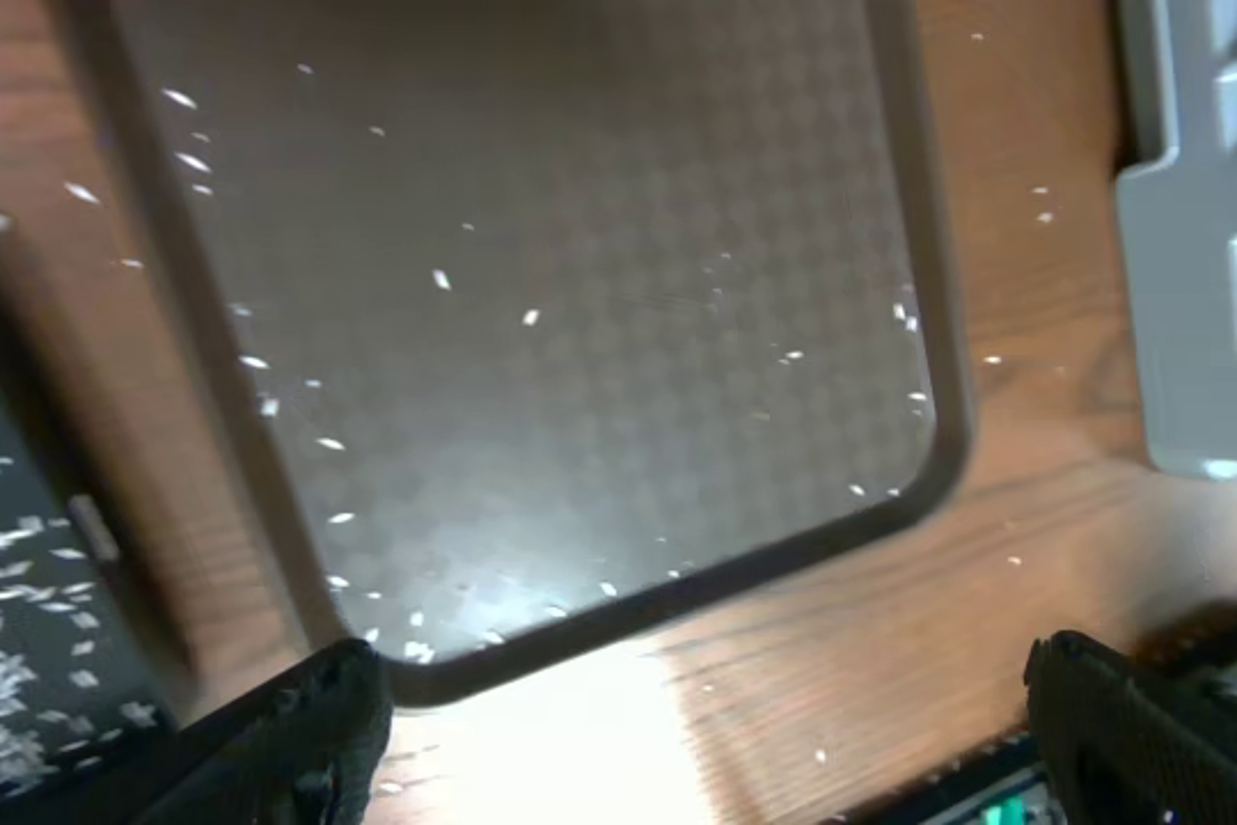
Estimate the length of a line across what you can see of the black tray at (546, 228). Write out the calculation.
Real size: about 31.1 cm
Edge pixels: (197, 360), (947, 250)
Apparent size = sqrt((947 - 197)^2 + (360 - 250)^2) = 758 px
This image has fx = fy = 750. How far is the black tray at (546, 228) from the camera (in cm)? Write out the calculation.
Distance = focal length * real size / apparent size = 750 * 31.1 / 758 = 30.8 cm
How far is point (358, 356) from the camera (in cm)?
27.3
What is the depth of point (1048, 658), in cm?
8.7
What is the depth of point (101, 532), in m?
0.237
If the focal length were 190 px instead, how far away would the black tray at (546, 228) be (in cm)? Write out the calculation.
Distance = focal length * real size / apparent size = 190 * 31.1 / 758 = 7.8 cm
